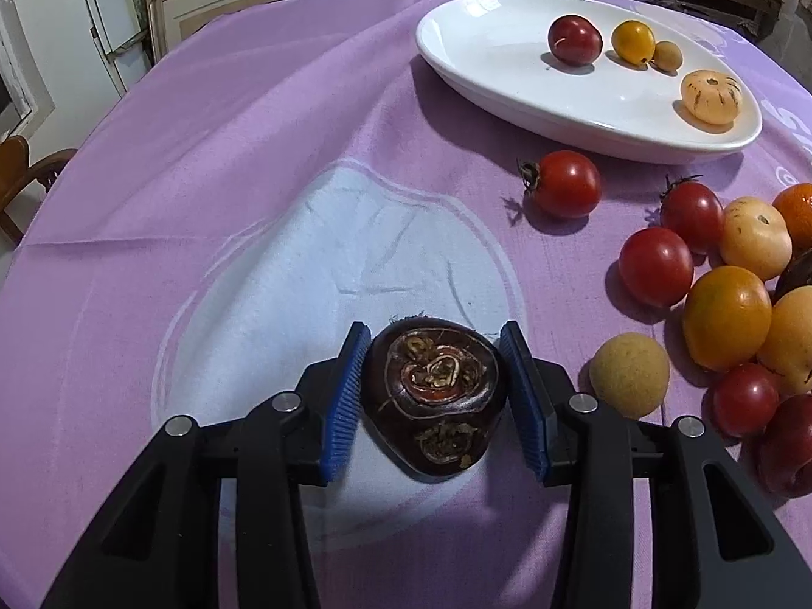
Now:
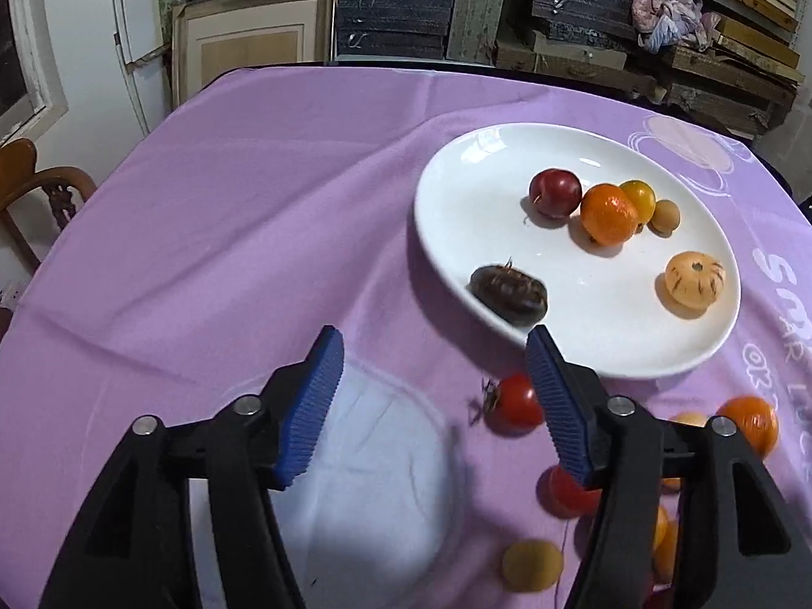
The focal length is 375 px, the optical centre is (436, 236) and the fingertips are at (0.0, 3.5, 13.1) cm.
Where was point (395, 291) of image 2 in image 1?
[407, 116]
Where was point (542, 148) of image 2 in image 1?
[540, 10]
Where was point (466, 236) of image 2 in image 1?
[476, 62]
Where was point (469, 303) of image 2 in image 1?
[492, 107]
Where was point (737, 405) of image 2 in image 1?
[791, 188]
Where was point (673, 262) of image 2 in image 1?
[687, 79]
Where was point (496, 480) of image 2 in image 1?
[555, 279]
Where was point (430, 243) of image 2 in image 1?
[443, 62]
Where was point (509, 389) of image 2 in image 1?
[550, 166]
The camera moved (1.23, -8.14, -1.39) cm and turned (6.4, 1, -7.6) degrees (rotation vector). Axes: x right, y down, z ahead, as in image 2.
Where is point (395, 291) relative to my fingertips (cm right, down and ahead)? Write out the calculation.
Same point in image 1: (407, 116)
Lens distortion: small
With the camera's turn undone = (407, 116) rotated by (-6.4, -1, 7.6) degrees = (414, 157)
Disparity in y = 157 - 291 = -134 px
Pixels from centre = 157 - 236 = -79 px
Depth = (focal length · move down - pixels from centre · move ahead) / disparity = (375 · (-8.14) - (-79) · (-1.39)) / (-134) = (-3052.5 - 109.81) / (-134) = -3162.31 / (-134) = 23.6 cm
Right of the camera = (x - centre x) · depth / focal length = (395 - 436) · 23.6 / 375 = -2.6 cm
Down from the camera = (y - centre y) · depth / focal length = (291 - 236) · 23.6 / 375 = 3.5 cm
Offset = (right, down, depth) - fingertips = (-2.6, 3.5, 23.6) - (0.0, 3.5, 13.1) = (-2.6, 0.0, 10.5) cm
Would the fingertips close on that exact spot? no
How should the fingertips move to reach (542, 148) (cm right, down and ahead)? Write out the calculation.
Same point in image 1: (540, 10)
Lens distortion: too large to triangulate
Depth ≈ 33.6 cm
Right of the camera ≈ 10.0 cm
Down from the camera ≈ -8.3 cm
Offset = (right, down, depth) - fingertips = (10.0, -8.3, 33.6) - (0.0, 3.5, 13.1) = (10.0, -11.8, 20.5) cm
Would the fingertips close on that exact spot? no
